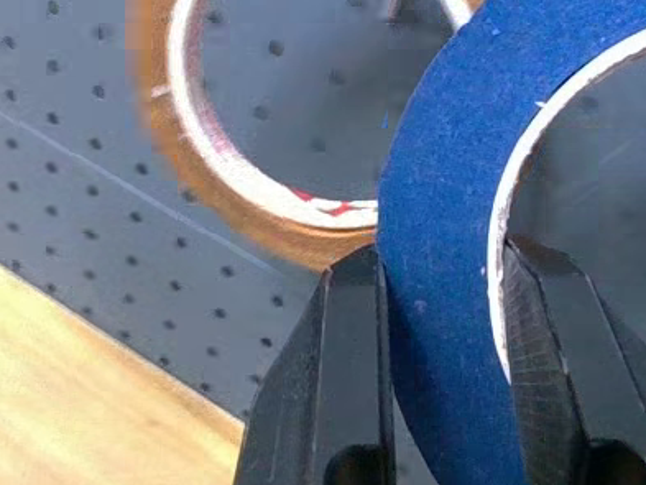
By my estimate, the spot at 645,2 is 9 centimetres from the camera.
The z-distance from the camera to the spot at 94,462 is 28 centimetres.
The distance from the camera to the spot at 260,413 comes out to 7 centimetres.
